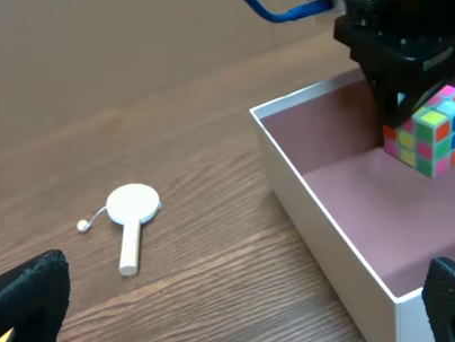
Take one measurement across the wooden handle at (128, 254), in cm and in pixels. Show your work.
True size ≈ 5.1 cm
Endpoints: (127, 276), (132, 219)
Apparent size = √((132 − 127)² + (276 − 219)²) = 57 px
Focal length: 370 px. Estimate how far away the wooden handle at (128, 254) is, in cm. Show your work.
Depth = focal length × true size / apparent size = 370 × 5.1 / 57 = 33.1 cm
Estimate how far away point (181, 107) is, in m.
0.531
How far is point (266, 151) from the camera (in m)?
0.294
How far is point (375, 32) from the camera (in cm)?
22.9
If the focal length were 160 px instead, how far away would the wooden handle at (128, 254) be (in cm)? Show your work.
Depth = focal length × true size / apparent size = 160 × 5.1 / 57 = 14.3 cm
